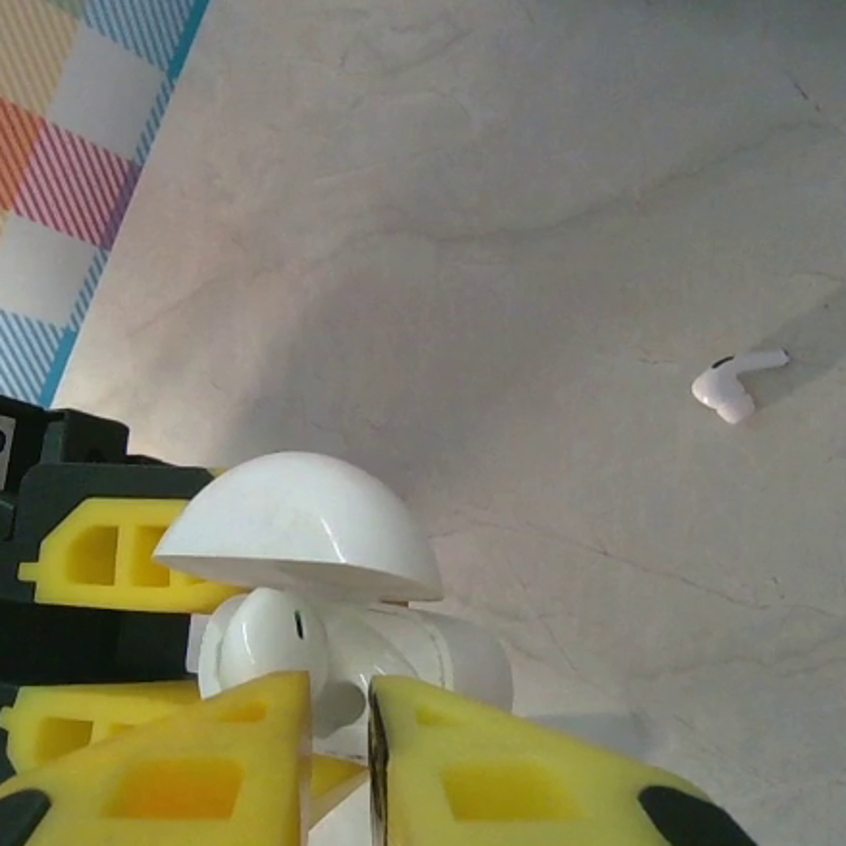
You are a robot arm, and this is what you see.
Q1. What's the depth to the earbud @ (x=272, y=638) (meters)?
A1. 0.100

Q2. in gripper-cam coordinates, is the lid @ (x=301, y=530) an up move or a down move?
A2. up

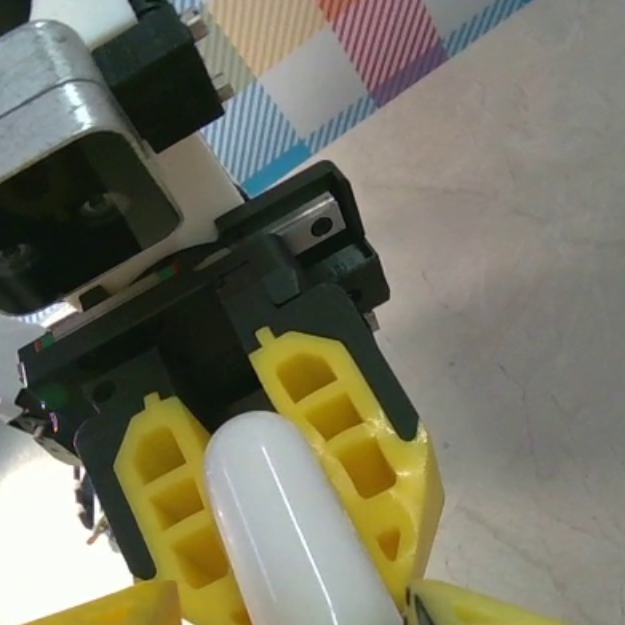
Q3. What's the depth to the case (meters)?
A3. 0.094

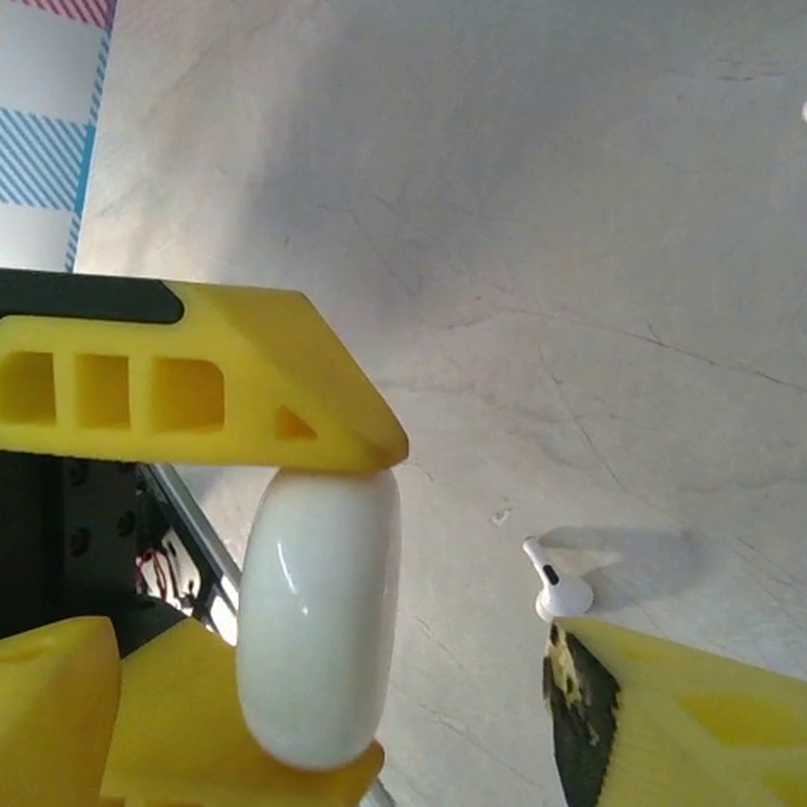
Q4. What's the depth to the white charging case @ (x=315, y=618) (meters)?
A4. 0.085

